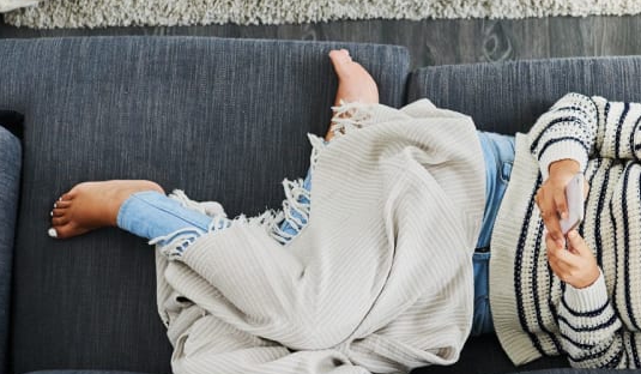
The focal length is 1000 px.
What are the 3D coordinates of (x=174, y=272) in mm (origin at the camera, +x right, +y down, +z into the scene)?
(-228, 134, 1599)

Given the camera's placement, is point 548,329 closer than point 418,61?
Yes

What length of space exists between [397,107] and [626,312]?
0.53 m

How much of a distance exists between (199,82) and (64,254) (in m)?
0.37

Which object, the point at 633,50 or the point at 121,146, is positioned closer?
the point at 121,146

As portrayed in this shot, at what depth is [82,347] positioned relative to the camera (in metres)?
1.70

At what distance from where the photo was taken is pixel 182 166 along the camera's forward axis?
174cm

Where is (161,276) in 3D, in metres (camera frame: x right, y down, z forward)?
(-0.26, 0.14, 1.65)

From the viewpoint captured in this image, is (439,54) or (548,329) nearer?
(548,329)

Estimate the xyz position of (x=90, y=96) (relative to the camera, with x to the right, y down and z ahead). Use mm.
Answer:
(-392, -156, 1742)

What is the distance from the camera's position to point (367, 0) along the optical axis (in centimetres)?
215

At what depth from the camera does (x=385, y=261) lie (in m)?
1.54

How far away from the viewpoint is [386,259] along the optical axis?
154 cm

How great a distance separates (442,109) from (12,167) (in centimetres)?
73

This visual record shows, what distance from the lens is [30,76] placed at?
1747mm

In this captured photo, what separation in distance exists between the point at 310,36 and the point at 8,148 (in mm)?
725

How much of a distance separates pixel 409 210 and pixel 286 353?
0.29m

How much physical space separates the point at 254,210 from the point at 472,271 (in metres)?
0.40

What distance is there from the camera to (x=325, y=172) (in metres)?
1.65

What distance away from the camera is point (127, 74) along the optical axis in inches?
68.5

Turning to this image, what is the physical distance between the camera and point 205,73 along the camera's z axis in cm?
174
